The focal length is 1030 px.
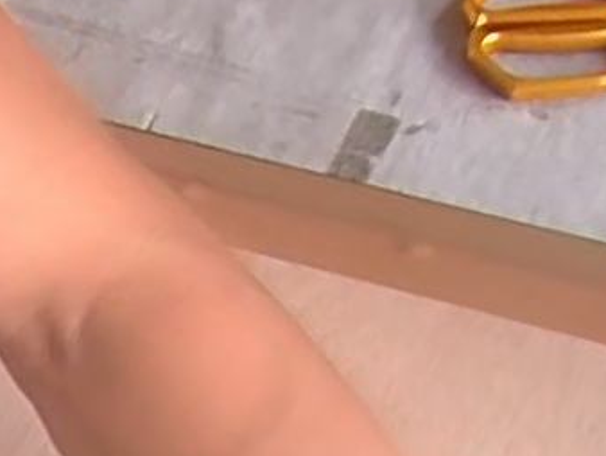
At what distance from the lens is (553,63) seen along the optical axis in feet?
1.718

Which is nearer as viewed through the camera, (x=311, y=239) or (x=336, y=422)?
(x=336, y=422)

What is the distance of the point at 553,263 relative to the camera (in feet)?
1.391

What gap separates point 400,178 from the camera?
489mm

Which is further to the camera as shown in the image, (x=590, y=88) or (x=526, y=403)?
(x=590, y=88)

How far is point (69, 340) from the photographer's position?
259mm

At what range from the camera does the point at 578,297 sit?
1.344 ft

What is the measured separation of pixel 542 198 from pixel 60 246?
28.4cm

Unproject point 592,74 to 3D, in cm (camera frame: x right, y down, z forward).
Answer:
(14.3, -7.6, 50.1)

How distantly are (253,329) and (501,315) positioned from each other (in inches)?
7.04

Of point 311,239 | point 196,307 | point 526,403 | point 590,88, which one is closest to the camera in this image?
point 196,307

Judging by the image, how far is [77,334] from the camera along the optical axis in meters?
0.258

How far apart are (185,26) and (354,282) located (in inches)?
7.95

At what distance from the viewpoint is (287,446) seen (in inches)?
10.08

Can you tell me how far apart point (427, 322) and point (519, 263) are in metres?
0.049

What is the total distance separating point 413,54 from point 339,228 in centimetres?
13.5

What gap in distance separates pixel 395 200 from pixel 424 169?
0.141 ft

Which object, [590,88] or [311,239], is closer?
[311,239]

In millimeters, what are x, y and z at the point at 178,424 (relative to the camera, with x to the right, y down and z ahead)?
(-31, 49, 255)

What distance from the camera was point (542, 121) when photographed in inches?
19.44

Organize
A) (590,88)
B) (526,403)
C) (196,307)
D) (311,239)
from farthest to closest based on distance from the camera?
1. (590,88)
2. (311,239)
3. (526,403)
4. (196,307)

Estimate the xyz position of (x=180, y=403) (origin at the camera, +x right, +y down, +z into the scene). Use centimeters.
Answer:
(-3.0, 4.3, 25.5)

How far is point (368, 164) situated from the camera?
1.605ft
